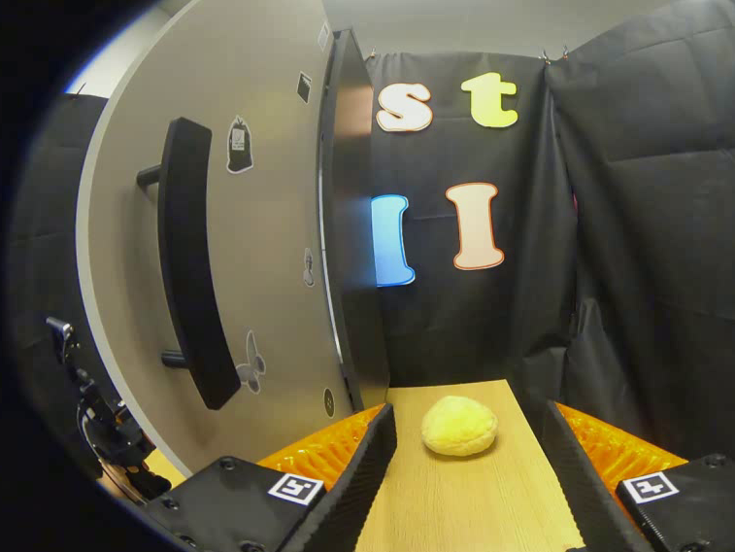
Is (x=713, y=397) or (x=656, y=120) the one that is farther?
(x=656, y=120)

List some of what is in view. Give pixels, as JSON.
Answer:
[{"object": "handle", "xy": [186, 261]}]

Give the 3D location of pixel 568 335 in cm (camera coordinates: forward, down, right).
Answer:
(79.9, 22.0, 61.3)

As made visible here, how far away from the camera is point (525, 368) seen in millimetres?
871

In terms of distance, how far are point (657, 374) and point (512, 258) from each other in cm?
58.4

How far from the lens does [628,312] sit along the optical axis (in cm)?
54.9

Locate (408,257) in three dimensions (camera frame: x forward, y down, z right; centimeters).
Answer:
(90.3, -6.3, 11.9)

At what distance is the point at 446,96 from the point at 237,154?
95.4 cm

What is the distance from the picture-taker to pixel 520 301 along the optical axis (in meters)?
0.88

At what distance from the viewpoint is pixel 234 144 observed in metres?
0.19

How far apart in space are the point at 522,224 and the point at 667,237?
49.0cm

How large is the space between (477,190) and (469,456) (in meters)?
0.82

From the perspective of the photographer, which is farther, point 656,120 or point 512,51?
point 512,51

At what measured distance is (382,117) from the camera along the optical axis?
881 millimetres

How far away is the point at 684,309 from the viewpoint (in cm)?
36.2

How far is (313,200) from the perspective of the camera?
38.4 centimetres

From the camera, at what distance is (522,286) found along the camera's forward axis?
875 mm
